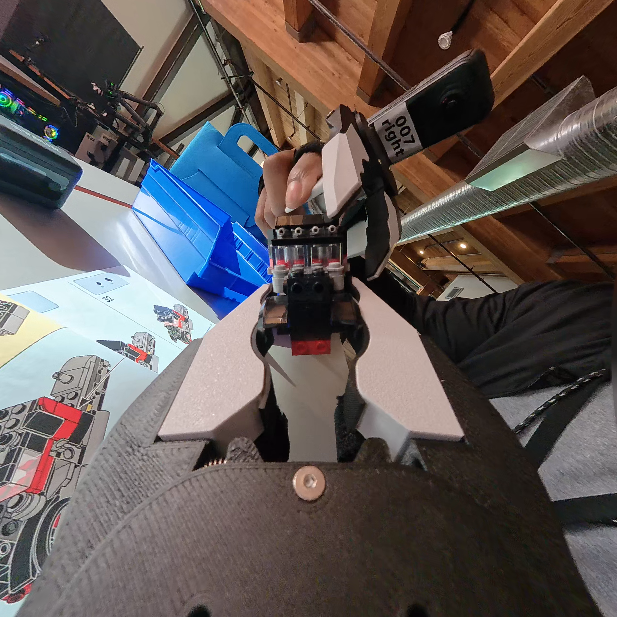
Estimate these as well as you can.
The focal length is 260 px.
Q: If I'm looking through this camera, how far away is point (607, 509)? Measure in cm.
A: I'd estimate 17.4 cm.
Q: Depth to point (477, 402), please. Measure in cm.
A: It's about 7.0 cm away.
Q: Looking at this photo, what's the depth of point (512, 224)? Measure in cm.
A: Point (512, 224) sits about 379.1 cm away.
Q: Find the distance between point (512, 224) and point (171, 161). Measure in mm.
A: 5614 mm or so.
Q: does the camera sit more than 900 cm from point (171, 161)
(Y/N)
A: N
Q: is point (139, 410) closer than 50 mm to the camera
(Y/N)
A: N
